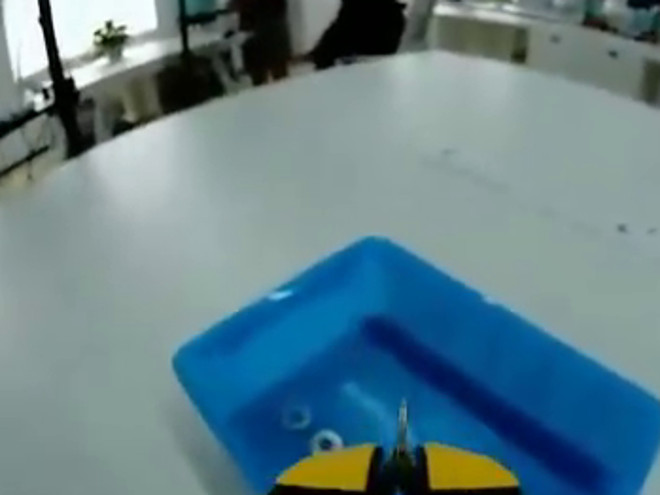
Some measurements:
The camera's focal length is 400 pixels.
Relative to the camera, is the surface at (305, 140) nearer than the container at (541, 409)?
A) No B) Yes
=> A
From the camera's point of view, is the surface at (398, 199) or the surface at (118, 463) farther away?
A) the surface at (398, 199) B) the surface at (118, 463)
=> A
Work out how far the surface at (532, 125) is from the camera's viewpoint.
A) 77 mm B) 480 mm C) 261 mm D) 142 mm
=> B
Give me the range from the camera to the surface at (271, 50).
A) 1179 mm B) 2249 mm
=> B
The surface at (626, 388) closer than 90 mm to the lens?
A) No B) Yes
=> A
